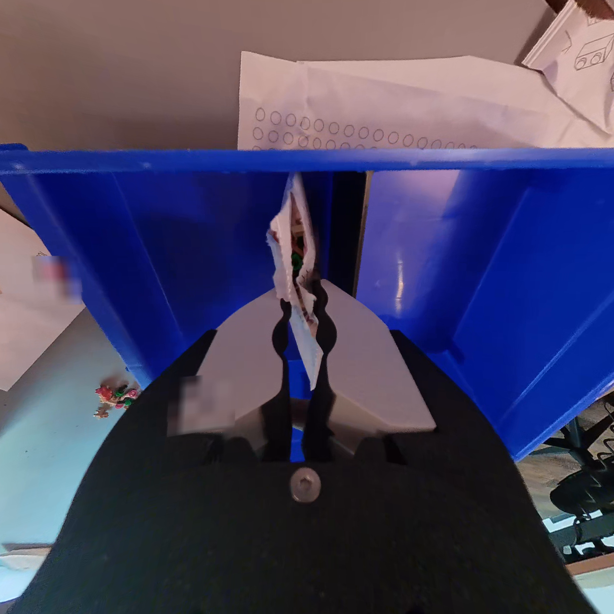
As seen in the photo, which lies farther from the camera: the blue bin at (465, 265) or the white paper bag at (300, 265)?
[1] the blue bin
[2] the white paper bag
[1]
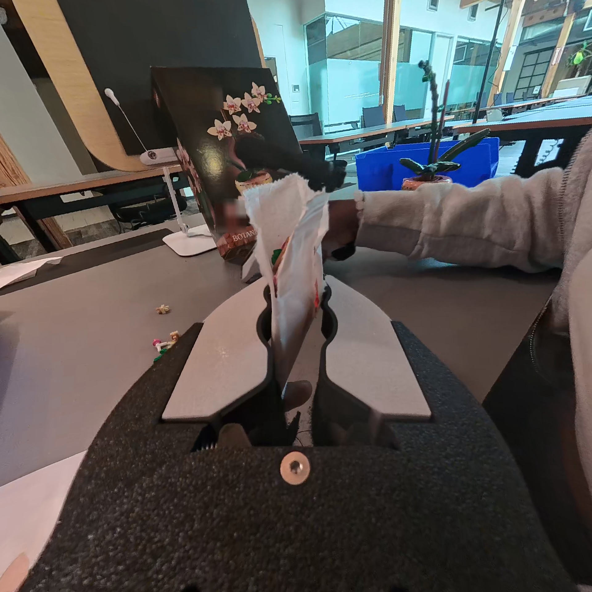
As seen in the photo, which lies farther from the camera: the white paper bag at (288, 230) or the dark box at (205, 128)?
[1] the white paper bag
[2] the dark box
[2]
